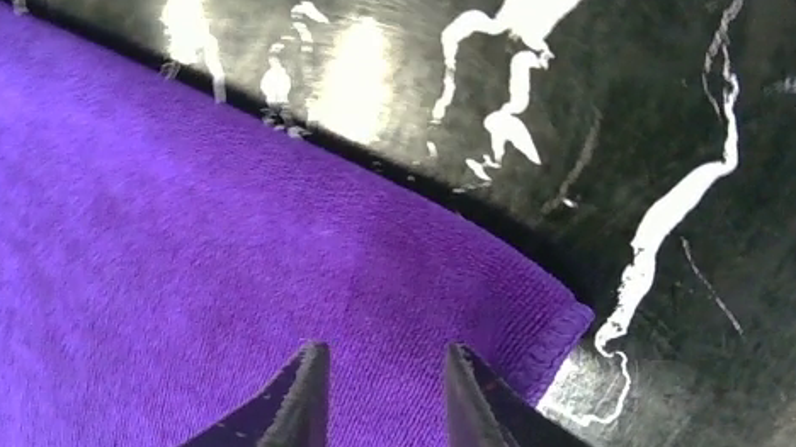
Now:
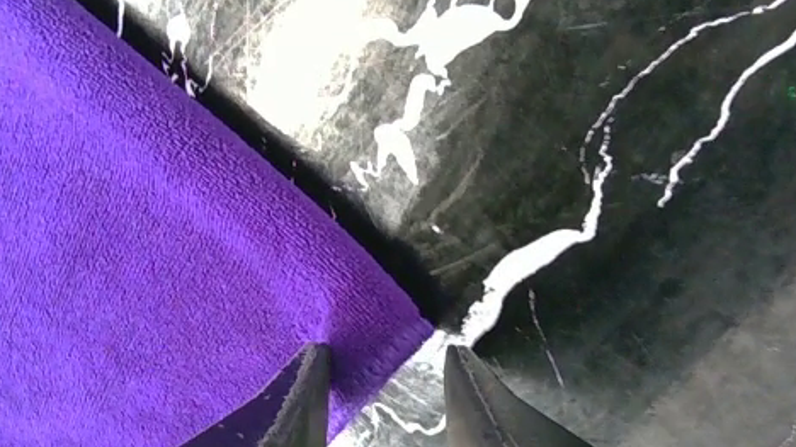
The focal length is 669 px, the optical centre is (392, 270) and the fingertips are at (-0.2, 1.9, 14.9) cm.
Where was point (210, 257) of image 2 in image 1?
[346, 291]
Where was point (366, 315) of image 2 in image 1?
[522, 302]
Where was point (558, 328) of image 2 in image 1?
[723, 272]
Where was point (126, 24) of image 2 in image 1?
[227, 91]
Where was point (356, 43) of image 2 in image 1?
[449, 43]
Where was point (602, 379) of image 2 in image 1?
[785, 314]
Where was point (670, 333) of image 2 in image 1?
out of view
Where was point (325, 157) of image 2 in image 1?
[441, 162]
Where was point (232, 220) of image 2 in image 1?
[368, 243]
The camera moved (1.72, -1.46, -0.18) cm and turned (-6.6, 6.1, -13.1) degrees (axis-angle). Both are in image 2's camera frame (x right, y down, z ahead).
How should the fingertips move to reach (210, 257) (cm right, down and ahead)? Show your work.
Same point in image 1: (346, 291)
Lens distortion: small
With the camera's turn undone = (346, 291) rotated by (6.6, -6.1, 13.1) degrees = (279, 195)
Disparity in x = 279 - 210 = 69 px
Pixels from centre = 279 - 392 = -113 px
Depth = (focal length * move right - pixels from centre * move ahead) / disparity = (669 * 1.72 - (-113) * (-0.18)) / 69 = (1150.68 - 20.34) / 69 = 1130.34 / 69 = 16.4 cm
Right of the camera = (x - centre x) * depth / focal length = (210 - 392) * 16.4 / 669 = -4.5 cm
Down from the camera = (y - centre y) * depth / focal length = (257 - 270) * 16.4 / 669 = -0.3 cm
Offset = (right, down, depth) - fingertips = (-4.5, -0.3, 16.4) - (-0.2, 1.9, 14.9) = (-4.3, -2.2, 1.5) cm
Is that point where the fingertips would close? no
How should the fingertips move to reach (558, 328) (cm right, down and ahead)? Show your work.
Same point in image 1: (723, 272)
Lens distortion: small
With the camera's turn undone = (723, 272) rotated by (6.6, -6.1, 13.1) degrees = (639, 261)
Disparity in x = 639 - 558 = 81 px
Pixels from centre = 639 - 392 = 247 px
Depth = (focal length * move right - pixels from centre * move ahead) / disparity = (669 * 1.72 - 247 * (-0.18)) / 81 = (1150.68 - (-44.46)) / 81 = 1195.14 / 81 = 14.8 cm
Right of the camera = (x - centre x) * depth / focal length = (558 - 392) * 14.8 / 669 = 3.7 cm
Down from the camera = (y - centre y) * depth / focal length = (328 - 270) * 14.8 / 669 = 1.3 cm
Offset = (right, down, depth) - fingertips = (3.7, 1.3, 14.8) - (-0.2, 1.9, 14.9) = (3.9, -0.6, -0.1) cm
Is that point where the fingertips would close? maybe
